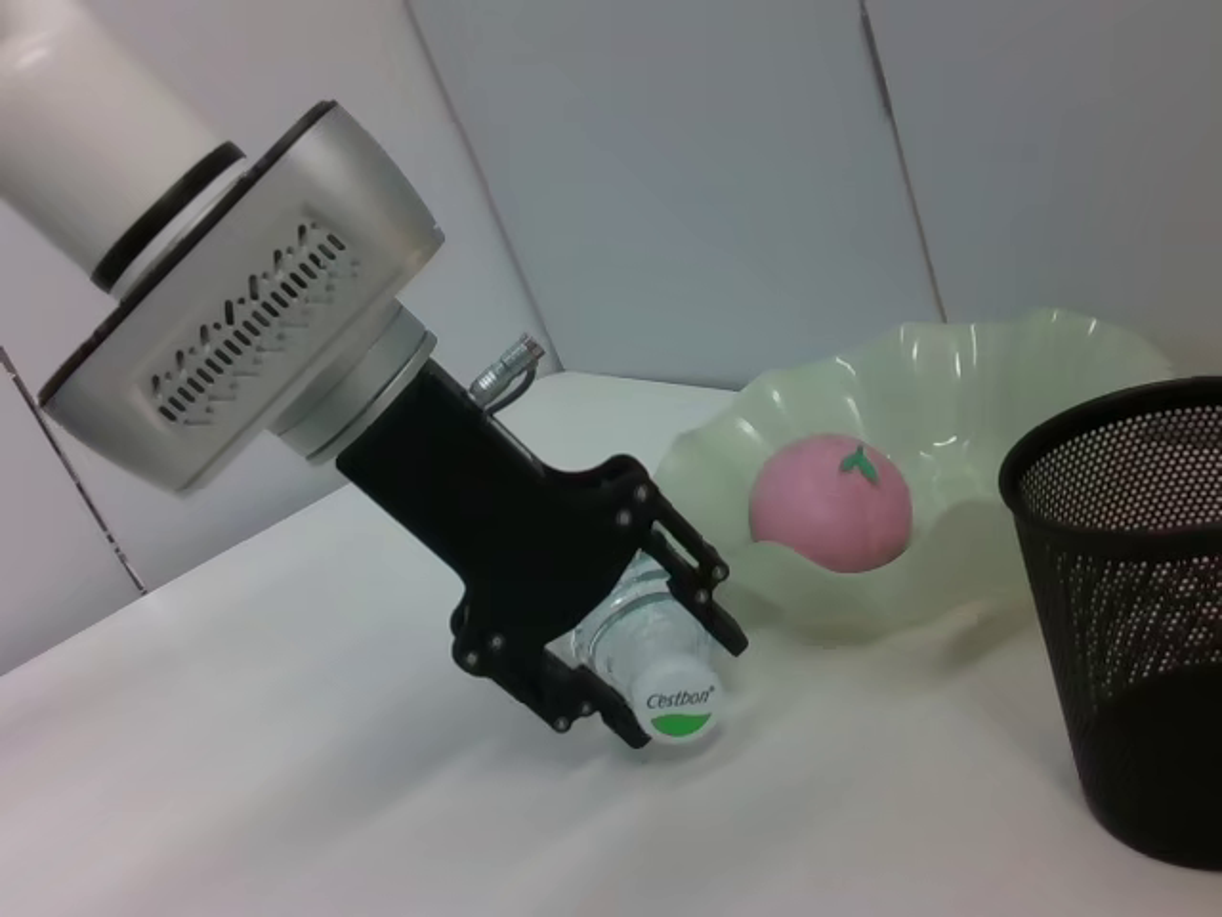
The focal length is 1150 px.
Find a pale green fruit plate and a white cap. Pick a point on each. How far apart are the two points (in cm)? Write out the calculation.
Pale green fruit plate: at (1032, 383), depth ≈ 52.2 cm
White cap: at (680, 705), depth ≈ 39.6 cm
Offset in the image plane ≈ 20.2 cm
Depth offset = 52.2 − 39.6 = 12.6 cm
Distance = √(offset in the image plane² + depth offset²) = √(20.2² + 12.6²) = 23.8 cm
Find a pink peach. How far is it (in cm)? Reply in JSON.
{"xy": [829, 499], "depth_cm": 45.8}
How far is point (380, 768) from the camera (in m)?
0.485
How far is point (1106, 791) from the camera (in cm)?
31.4
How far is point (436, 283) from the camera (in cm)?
88.4
